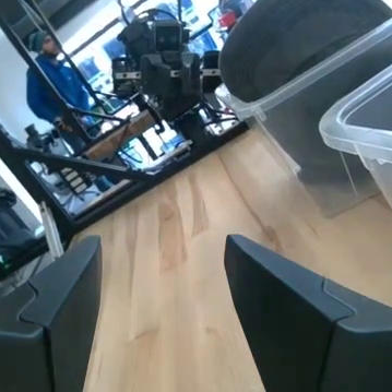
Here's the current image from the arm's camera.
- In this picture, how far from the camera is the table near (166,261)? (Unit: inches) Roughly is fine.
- 20 inches
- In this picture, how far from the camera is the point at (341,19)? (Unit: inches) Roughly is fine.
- 14 inches
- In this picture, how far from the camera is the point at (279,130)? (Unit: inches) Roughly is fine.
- 14 inches
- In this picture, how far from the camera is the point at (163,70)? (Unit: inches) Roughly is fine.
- 21 inches
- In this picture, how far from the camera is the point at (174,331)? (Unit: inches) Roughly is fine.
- 15 inches
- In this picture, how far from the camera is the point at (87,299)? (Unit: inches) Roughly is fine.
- 3 inches
